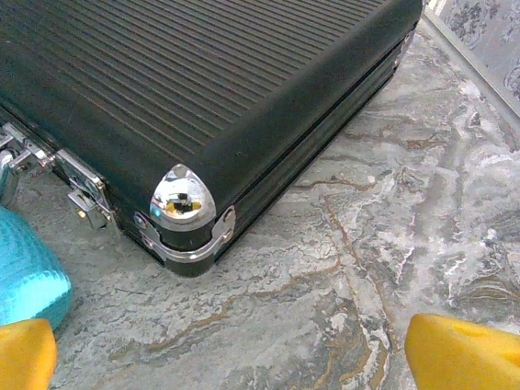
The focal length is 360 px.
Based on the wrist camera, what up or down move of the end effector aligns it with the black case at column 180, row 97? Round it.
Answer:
A correction of 0.05 m up.
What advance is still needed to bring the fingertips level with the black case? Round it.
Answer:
About 0.07 m.
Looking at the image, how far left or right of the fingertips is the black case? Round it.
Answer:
Should be 0.02 m to the left.
